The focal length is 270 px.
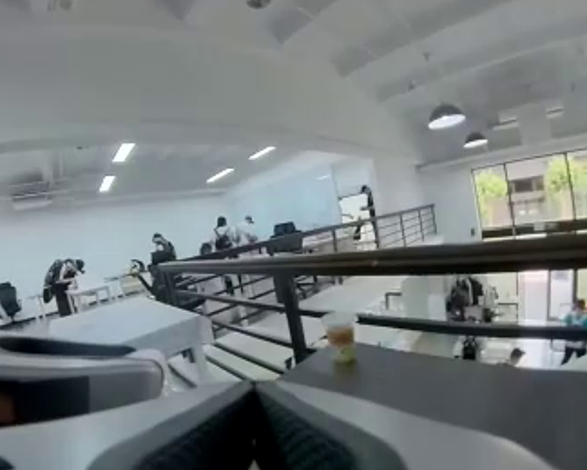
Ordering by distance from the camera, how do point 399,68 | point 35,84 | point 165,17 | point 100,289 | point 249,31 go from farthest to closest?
point 399,68
point 100,289
point 249,31
point 165,17
point 35,84

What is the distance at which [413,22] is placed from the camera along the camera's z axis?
341.6 cm

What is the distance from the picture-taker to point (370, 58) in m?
4.050

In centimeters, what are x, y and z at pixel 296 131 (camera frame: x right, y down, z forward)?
(5.5, -142.8, 369.9)

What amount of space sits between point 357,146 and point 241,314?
3514 mm

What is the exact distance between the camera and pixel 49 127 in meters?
1.559

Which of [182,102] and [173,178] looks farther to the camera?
[173,178]

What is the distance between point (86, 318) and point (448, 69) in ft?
20.774

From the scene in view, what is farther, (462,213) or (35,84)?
(462,213)

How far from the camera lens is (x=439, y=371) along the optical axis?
1.899ft

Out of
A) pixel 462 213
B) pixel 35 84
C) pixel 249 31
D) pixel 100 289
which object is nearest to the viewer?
pixel 35 84

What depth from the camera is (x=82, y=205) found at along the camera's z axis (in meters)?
5.247

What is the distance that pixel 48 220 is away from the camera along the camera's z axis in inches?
187.05

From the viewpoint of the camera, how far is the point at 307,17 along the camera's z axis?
3.047 m

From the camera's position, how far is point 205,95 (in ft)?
8.852

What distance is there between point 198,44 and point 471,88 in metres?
5.490

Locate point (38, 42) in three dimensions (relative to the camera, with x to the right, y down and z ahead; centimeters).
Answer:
(-203.2, -164.9, 144.3)

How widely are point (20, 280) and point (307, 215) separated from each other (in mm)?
6601

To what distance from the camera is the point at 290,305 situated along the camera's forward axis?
1.175m

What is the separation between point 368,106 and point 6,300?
350.79 inches

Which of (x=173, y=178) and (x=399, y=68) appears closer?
(x=399, y=68)

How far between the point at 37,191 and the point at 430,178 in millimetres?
9087

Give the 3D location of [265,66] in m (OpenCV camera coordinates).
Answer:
(-0.332, -2.284, 3.397)
